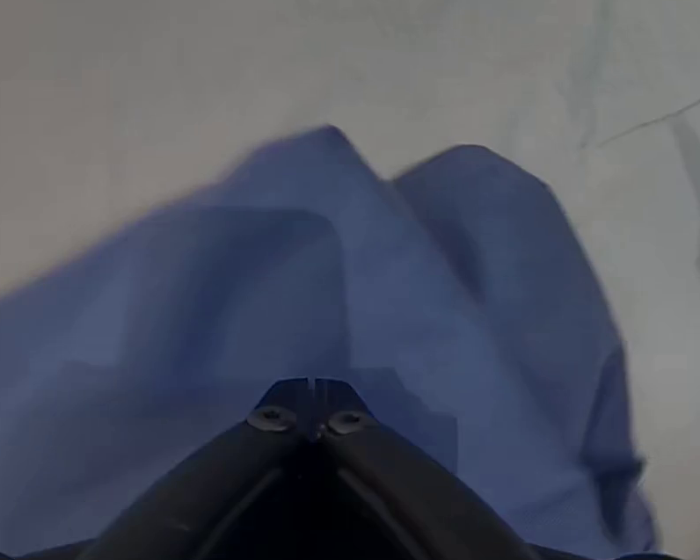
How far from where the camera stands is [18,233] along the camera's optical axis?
16.3 cm

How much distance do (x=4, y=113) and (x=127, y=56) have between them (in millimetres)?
61

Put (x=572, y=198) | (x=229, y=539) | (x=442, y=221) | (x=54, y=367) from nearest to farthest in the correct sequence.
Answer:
(x=229, y=539), (x=54, y=367), (x=442, y=221), (x=572, y=198)

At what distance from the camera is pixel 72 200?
0.169 metres

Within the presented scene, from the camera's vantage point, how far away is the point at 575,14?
22.6 centimetres

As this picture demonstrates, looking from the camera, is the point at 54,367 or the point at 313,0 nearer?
the point at 54,367

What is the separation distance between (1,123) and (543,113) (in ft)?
0.790

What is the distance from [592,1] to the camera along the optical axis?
23.0cm

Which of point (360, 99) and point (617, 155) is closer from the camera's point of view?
point (360, 99)

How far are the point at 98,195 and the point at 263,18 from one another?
0.352ft

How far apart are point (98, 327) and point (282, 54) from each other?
133mm

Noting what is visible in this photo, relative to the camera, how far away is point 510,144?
8.04 inches

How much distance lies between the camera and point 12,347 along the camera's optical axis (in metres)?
0.151

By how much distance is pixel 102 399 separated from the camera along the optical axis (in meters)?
0.152

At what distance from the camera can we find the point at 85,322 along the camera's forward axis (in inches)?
6.09

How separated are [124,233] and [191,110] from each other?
5.7cm

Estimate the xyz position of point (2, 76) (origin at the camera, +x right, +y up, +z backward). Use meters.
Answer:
(-0.157, 0.084, -0.175)

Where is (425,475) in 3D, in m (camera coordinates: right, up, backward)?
(0.013, -0.033, -0.080)

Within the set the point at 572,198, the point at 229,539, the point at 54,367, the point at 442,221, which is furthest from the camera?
the point at 572,198

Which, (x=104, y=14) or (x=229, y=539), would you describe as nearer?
(x=229, y=539)

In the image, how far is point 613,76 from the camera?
0.220 m

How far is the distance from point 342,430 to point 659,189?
0.213 meters

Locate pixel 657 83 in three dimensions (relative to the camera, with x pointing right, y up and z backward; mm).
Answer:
(169, 96, -224)
